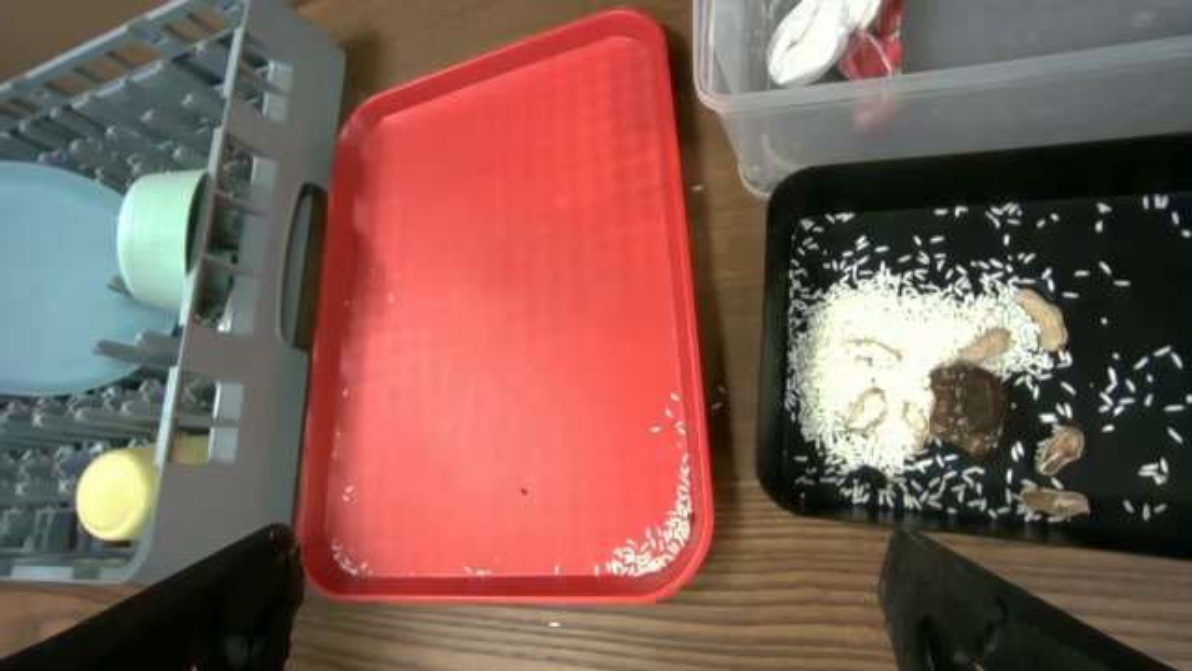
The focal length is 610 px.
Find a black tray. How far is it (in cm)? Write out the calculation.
Location: (1053, 178)
Edge pixels: (975, 155), (975, 534)
Span in the image = 534 - 155 = 379 px
True span ~ 18.8 cm
Depth = focal length * true span / span in the image = 610 * 18.8 / 379 = 30.3 cm
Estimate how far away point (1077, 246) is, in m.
0.305
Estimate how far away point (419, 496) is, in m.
0.412
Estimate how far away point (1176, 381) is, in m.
0.276
